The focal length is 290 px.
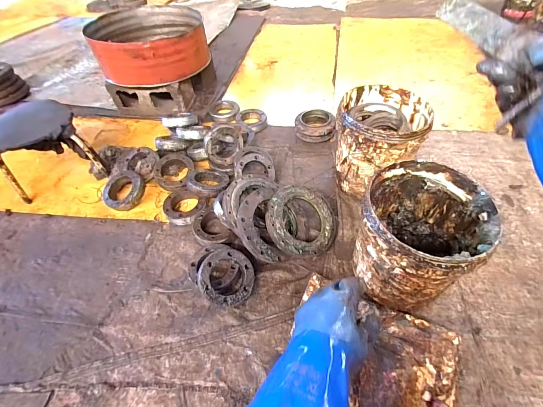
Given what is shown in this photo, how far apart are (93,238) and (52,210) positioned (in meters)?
0.246

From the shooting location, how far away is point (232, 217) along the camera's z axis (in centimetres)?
91.1

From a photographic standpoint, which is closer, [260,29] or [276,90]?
[276,90]

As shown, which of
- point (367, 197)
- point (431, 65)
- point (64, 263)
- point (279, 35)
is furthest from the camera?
point (279, 35)

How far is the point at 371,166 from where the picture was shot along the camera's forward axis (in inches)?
36.36

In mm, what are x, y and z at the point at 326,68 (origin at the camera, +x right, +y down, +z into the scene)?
(326, -802, 1663)

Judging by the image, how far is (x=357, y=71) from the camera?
5.338 ft

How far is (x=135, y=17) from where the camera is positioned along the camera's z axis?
1.349 metres

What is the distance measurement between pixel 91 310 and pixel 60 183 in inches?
24.05

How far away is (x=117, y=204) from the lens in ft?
3.611

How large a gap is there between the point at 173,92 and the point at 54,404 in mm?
1157

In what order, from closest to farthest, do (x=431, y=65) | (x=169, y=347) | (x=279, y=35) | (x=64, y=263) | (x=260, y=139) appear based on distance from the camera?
(x=169, y=347) → (x=64, y=263) → (x=260, y=139) → (x=431, y=65) → (x=279, y=35)

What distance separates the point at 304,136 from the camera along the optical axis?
128.3 cm

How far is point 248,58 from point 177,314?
154.1 cm

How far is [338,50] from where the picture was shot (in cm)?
176.4

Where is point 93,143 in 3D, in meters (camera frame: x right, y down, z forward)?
(-0.784, -0.269, 1.315)

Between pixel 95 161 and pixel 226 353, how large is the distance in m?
0.872

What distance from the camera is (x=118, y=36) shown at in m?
1.325

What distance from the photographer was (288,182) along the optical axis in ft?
3.757

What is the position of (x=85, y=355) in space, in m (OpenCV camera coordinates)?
(-0.515, 0.422, 0.846)

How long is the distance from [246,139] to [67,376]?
0.993m

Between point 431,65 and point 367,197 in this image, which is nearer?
point 367,197

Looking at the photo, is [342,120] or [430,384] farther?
[342,120]
